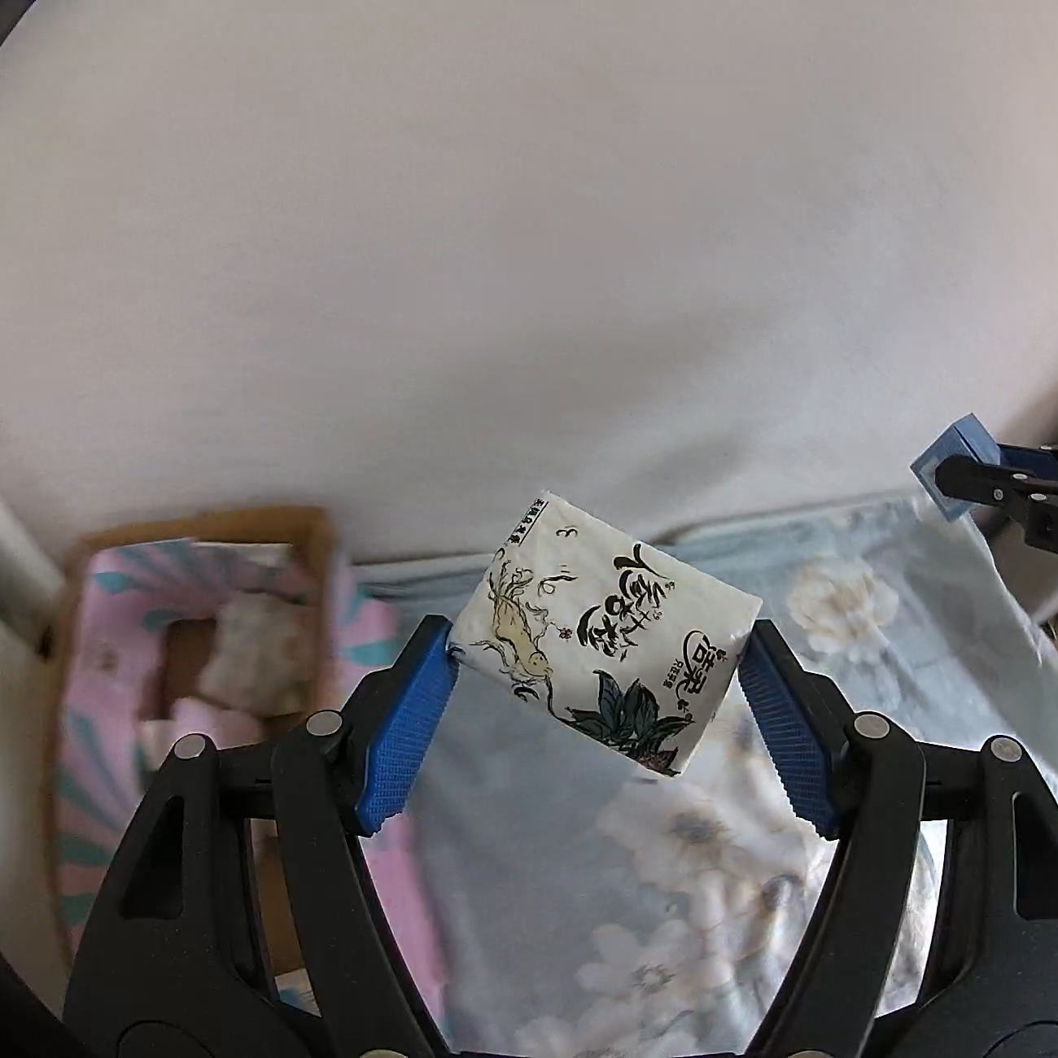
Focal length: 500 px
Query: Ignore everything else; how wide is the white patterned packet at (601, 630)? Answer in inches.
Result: I'd say 2.3 inches.
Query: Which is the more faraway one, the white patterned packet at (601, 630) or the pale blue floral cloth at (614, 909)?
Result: The pale blue floral cloth is further away.
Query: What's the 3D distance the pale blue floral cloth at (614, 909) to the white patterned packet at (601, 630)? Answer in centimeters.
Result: Around 25.0 centimeters, point to point.
